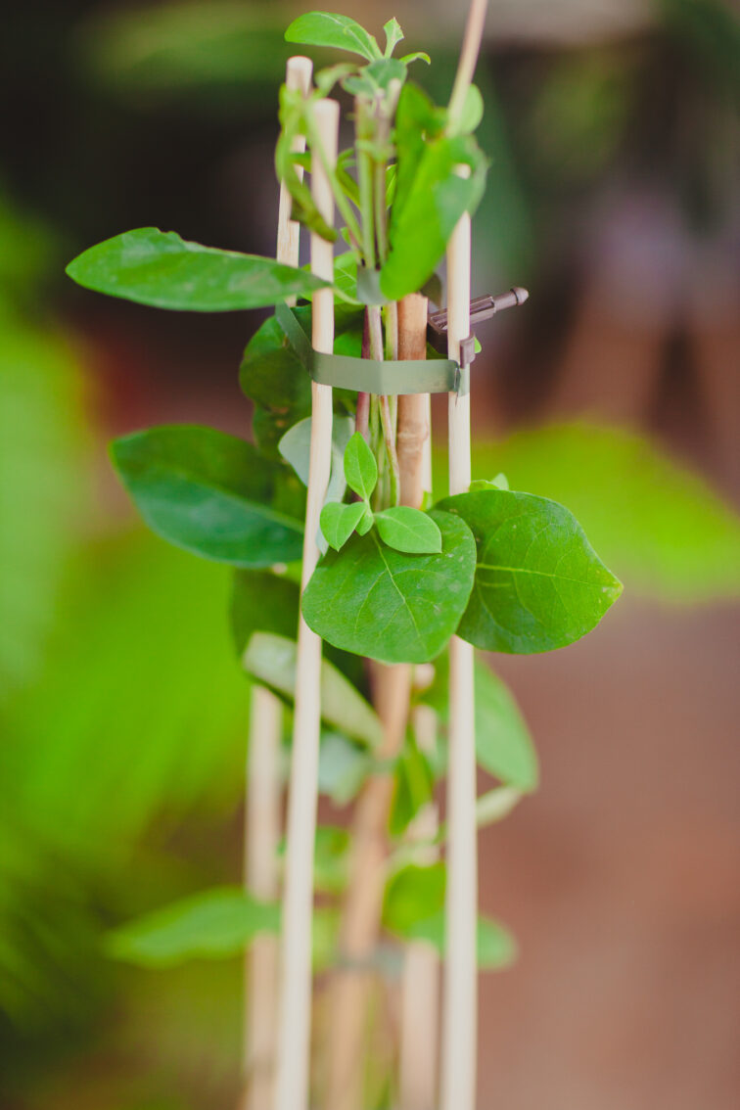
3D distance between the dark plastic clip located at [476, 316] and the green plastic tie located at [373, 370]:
3 centimeters.
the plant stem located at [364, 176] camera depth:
26 centimeters.
